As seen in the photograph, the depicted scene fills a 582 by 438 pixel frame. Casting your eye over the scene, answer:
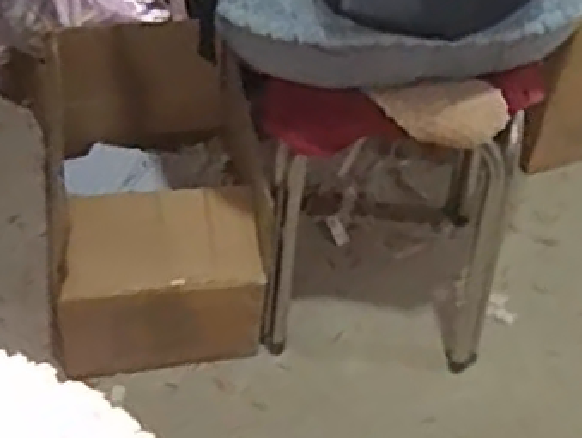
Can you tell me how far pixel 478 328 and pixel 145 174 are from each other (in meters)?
0.534

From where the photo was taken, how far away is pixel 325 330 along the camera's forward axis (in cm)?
140.8

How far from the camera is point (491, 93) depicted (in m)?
1.066

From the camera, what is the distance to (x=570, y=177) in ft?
5.384

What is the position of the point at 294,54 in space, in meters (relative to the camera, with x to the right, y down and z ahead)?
(0.003, -0.168, 0.998)

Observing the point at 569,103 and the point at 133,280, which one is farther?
the point at 569,103

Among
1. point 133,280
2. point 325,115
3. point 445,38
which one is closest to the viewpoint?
point 445,38

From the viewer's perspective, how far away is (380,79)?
105.6 cm

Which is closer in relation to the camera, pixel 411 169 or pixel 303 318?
pixel 303 318

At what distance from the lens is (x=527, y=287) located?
4.876ft

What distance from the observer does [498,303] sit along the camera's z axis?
1.463 metres

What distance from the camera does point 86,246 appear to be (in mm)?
1231

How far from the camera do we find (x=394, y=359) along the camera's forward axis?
1.387m

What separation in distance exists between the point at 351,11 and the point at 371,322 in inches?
24.66

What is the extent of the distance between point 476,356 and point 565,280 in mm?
207

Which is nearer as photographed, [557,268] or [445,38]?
[445,38]

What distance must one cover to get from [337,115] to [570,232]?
2.079ft

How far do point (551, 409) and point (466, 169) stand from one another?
0.423m

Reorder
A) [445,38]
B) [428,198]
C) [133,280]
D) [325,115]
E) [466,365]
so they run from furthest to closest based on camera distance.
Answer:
1. [428,198]
2. [466,365]
3. [133,280]
4. [325,115]
5. [445,38]

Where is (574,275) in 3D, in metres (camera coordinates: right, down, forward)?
(0.425, 0.085, 1.502)

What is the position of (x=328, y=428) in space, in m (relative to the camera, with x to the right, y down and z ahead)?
(0.050, 0.279, 1.308)

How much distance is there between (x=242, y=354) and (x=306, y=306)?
0.421 feet

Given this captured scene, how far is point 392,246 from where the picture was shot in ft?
4.949
